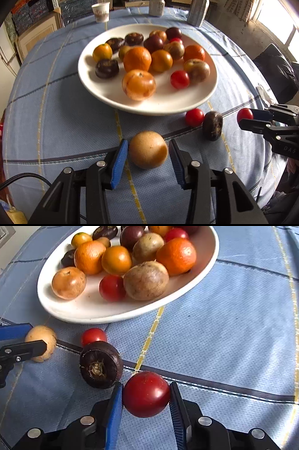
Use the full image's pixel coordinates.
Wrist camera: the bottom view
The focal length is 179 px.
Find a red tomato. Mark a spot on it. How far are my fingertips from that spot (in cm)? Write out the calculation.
Where the fingertips would meet: at (148, 391), depth ~ 12.9 cm
Red tomato: at (146, 394), depth ~ 10.6 cm
Forward = object depth - fingertip depth = 10.6 - 12.9 = -2.3 cm
Right of the fingertips ~ -0.1 cm
Down from the fingertips ~ -0.5 cm
Distance = sqrt(forward**2 + right**2 + down**2) = sqrt((-2.3)**2 + (-0.1)**2 + (-0.5)**2) = 2.4 cm
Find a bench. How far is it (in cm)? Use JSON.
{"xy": [248, 324], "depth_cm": 16.1}
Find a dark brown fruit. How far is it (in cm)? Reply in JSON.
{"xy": [101, 365], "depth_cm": 15.0}
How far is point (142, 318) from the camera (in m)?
0.191
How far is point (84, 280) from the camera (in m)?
0.203
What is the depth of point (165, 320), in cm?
18.4
